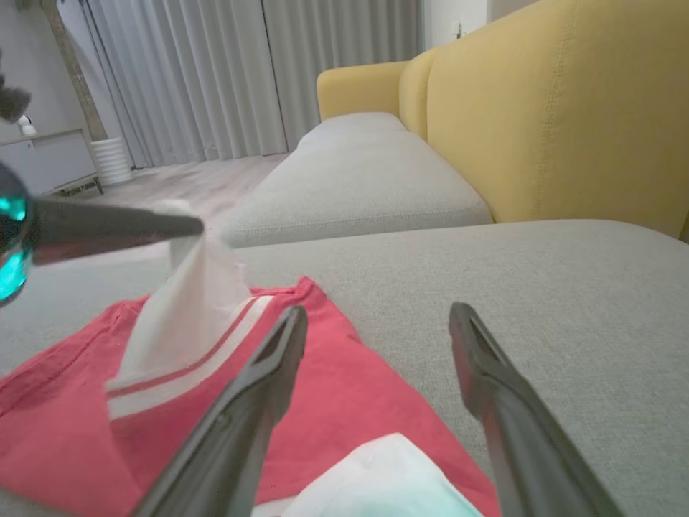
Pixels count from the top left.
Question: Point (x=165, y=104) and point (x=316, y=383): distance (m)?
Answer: ~4.323m.

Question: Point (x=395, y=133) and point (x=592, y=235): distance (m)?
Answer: ~1.195m.

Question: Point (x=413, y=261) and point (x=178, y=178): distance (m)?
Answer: ~3.353m.

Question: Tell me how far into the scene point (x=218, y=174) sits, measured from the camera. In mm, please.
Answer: ~3194mm.

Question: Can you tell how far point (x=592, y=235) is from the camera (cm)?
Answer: ~40.9cm.

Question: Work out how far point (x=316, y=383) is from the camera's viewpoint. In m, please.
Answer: ~0.211m.

